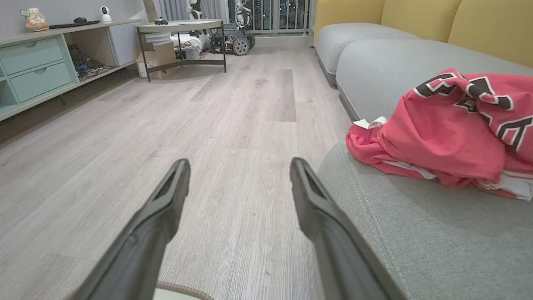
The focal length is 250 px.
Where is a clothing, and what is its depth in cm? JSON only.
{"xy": [470, 130], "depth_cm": 29.0}
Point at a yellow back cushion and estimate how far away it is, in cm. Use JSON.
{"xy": [420, 6], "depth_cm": 174.8}
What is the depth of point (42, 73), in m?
1.476
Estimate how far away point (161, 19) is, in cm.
243.7
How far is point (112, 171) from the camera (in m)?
1.060
